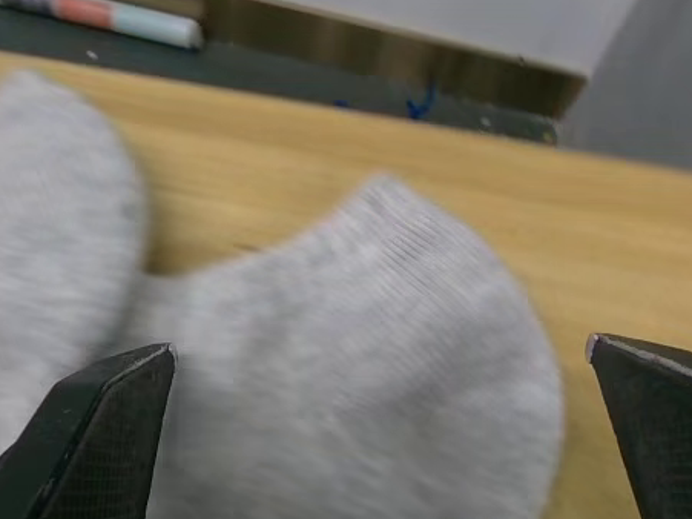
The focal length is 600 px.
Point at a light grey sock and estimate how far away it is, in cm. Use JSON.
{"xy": [356, 464], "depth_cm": 9.9}
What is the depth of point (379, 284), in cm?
11.2
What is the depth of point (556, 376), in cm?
10.8
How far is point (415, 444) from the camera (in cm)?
10.2
